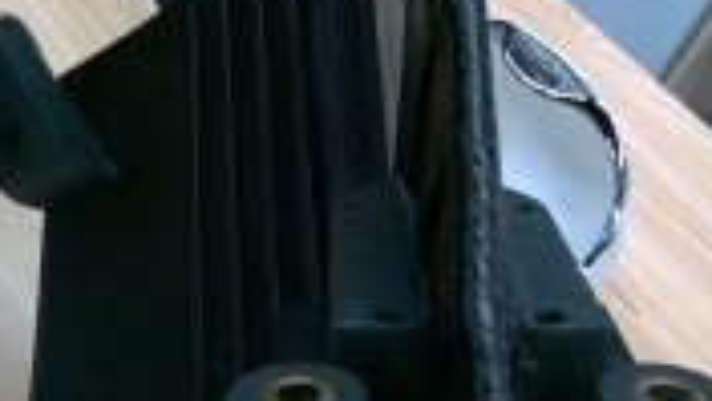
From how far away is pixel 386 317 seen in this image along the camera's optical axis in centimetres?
8.2

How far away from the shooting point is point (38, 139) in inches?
6.91

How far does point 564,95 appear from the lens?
29.9cm

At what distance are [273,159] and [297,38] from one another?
2.8 cm

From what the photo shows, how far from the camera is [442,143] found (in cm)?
8.7

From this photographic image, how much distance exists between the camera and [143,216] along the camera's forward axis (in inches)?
8.07

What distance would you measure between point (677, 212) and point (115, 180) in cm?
35.9

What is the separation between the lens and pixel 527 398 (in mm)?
77

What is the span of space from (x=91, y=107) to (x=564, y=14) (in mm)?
444

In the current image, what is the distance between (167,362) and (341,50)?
75mm

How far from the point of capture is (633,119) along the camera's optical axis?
539 mm

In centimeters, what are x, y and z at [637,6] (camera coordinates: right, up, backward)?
(50.0, 34.6, -156.0)

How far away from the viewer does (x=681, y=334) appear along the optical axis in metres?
0.414

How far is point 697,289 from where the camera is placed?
17.43 inches

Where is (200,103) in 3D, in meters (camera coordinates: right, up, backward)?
(-0.037, 0.023, -0.207)

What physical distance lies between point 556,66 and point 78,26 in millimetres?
238

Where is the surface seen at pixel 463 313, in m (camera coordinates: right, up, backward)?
(0.009, -0.010, -0.076)

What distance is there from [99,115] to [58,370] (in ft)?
0.218
